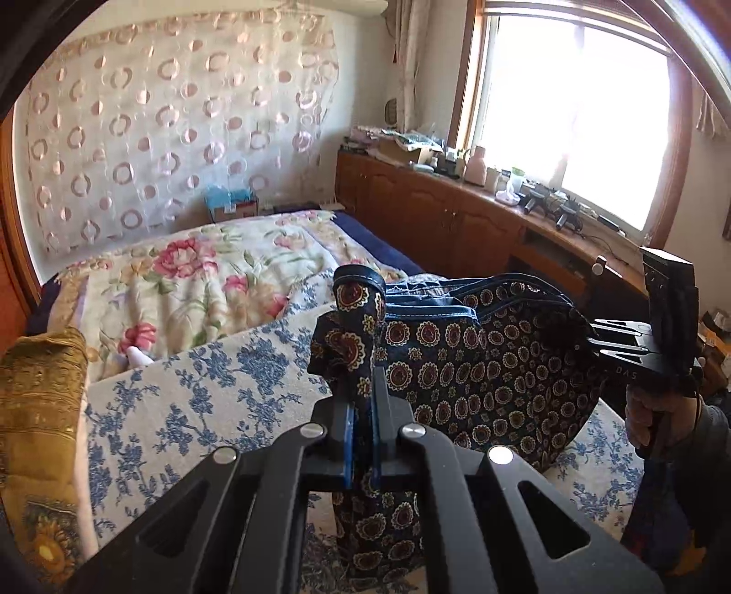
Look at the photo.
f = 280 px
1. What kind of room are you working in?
A bedroom
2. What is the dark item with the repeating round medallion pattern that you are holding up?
It is a piece of dark patterned fabric with blue trim, possibly a garment.
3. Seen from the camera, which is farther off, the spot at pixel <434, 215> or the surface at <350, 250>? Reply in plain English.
My answer is the spot at pixel <434, 215>.
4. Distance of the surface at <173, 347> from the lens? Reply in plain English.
It's 572 mm away.
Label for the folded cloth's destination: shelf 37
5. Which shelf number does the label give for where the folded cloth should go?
Shelf 37
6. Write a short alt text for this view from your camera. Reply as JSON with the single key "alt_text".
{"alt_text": "Grippers holding up a dark patterned cloth over a floral bed in a room with a bright window"}
